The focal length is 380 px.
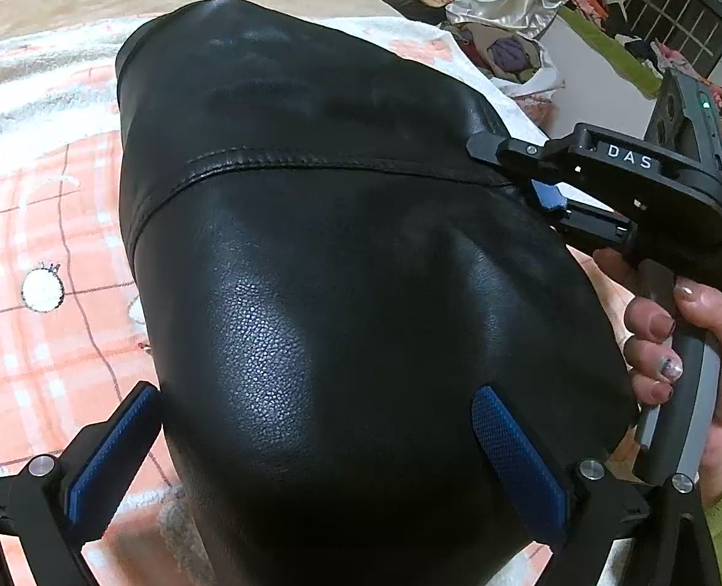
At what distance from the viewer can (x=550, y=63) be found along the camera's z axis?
3.911 ft

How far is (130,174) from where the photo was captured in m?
0.111

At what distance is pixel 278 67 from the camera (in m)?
0.134

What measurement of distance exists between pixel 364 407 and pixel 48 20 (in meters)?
0.659

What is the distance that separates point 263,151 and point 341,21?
1.747 feet

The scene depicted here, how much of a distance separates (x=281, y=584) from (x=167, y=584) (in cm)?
7.6

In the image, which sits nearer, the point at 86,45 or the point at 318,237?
the point at 318,237

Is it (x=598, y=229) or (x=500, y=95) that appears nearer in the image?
(x=598, y=229)

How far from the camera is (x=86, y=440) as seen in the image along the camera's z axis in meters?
0.068

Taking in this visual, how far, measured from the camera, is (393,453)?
0.088 metres

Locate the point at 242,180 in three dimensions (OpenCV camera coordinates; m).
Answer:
(-0.033, -0.032, 0.100)

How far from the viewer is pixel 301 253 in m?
0.098

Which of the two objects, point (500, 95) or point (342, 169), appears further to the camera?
point (500, 95)

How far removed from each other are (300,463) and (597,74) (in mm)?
1839

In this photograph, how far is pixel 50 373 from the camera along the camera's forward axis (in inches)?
5.02

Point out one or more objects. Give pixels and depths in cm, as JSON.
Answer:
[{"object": "black leather garment", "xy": [346, 274], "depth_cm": 10.2}]

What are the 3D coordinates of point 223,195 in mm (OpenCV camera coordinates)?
(-37, -27, 96)

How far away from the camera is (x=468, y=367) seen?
4.35 inches
